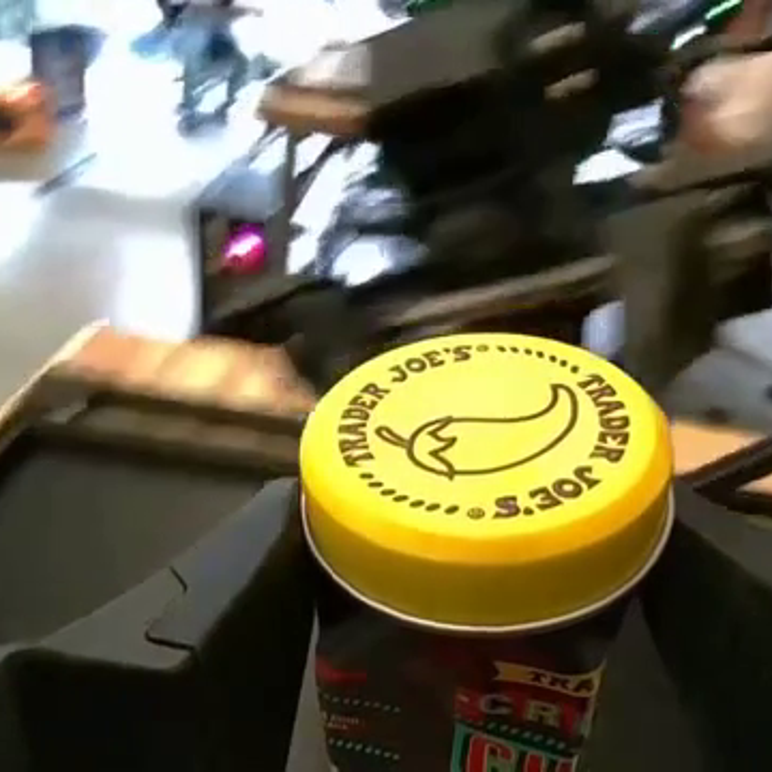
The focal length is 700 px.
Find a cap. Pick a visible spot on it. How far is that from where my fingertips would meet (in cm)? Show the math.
Where the fingertips would meet: pixel (471, 516), depth: about 11.0 cm
Cap: pixel (490, 453), depth: about 8.5 cm
Ahead = object depth - fingertip depth = 8.5 - 11.0 = -2.5 cm
Right of the fingertips: about 0.0 cm
Down from the fingertips: about -1.2 cm
Straight-line distance = sqrt(ahead^2 + right^2 + down^2) = sqrt((-2.5)^2 + 0.0^2 + (-1.2)^2) = 2.8 cm
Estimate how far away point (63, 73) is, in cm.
338.1
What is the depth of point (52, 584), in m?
0.452
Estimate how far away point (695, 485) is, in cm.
55.3
